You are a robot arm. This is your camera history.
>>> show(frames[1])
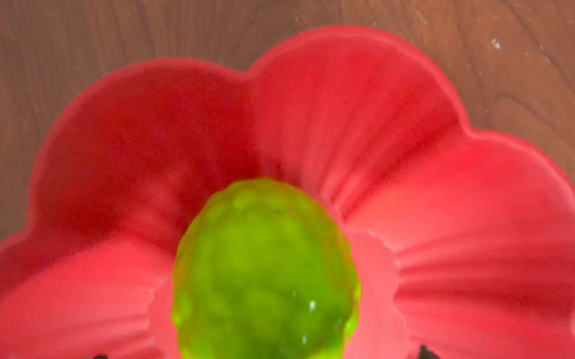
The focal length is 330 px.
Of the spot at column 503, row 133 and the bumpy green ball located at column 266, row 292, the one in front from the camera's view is the bumpy green ball located at column 266, row 292.
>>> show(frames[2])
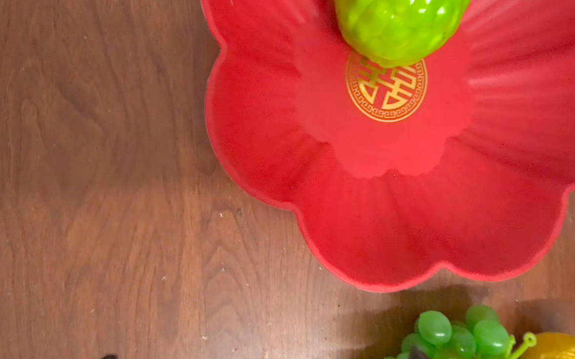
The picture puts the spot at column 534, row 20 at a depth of 23 centimetres.
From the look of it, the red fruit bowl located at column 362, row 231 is 20 centimetres from the camera.
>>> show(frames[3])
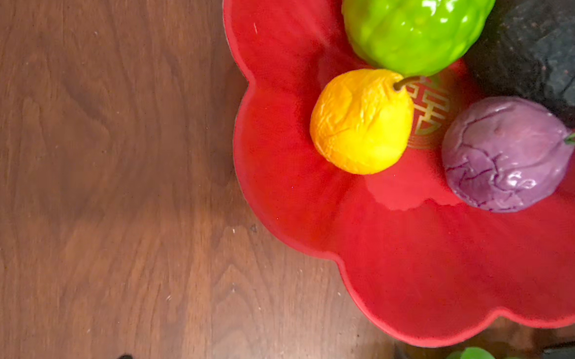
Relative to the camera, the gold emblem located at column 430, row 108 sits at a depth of 22 centimetres.
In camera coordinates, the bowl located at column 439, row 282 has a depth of 18 centimetres.
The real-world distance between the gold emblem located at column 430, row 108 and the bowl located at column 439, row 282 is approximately 10 centimetres.
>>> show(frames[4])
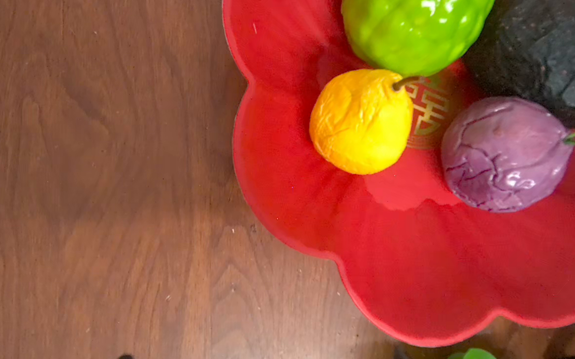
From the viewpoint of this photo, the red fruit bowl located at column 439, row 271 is 18 centimetres away.
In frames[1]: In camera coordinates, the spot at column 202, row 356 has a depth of 10 centimetres.
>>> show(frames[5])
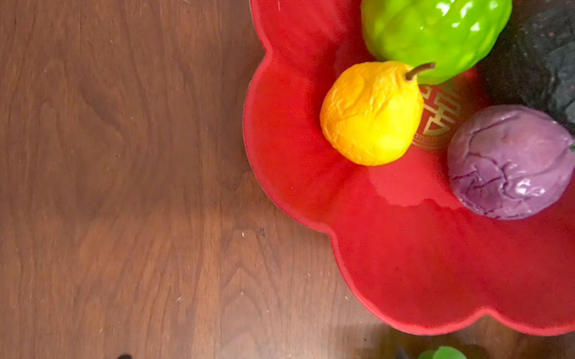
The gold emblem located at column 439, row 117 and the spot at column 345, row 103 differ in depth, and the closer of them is the spot at column 345, row 103.
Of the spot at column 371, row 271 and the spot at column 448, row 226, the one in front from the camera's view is the spot at column 371, row 271.
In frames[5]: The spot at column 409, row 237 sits 20 centimetres from the camera.
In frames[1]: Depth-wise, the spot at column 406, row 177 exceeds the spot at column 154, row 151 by 2 centimetres.
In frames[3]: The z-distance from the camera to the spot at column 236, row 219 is 20 centimetres.
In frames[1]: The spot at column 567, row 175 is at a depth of 19 centimetres.
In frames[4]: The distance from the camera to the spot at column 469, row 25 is 17 centimetres.
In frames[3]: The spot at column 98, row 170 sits 18 centimetres from the camera.
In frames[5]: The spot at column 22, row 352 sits 18 centimetres from the camera.
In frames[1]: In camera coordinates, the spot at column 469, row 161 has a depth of 14 centimetres.
